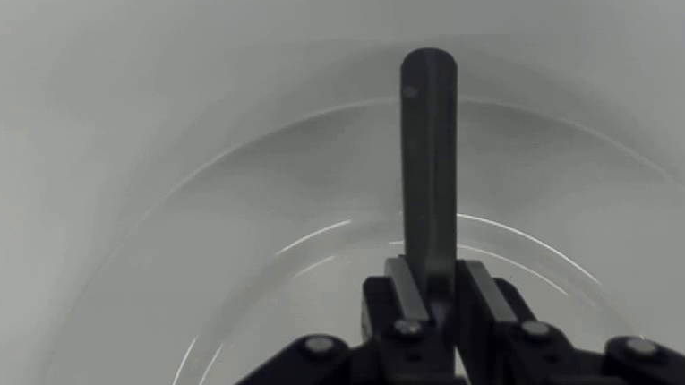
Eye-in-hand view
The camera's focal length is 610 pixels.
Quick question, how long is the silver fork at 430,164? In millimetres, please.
65 millimeters
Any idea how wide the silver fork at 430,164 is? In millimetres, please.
15 millimeters
